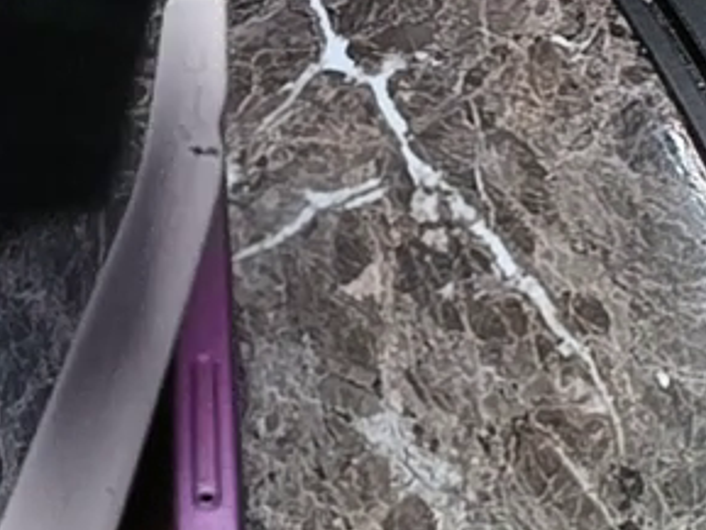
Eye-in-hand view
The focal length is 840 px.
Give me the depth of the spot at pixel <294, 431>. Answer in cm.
Roughly 28.2 centimeters.
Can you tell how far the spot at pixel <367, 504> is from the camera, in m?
About 0.262 meters from the camera.
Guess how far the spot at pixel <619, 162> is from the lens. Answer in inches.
11.0 inches.
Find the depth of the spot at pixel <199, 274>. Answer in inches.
Roughly 4.0 inches from the viewpoint.
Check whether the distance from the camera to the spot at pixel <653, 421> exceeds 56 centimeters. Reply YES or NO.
NO.
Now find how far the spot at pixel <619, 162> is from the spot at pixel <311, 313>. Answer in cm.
Approximately 12.0 centimeters.
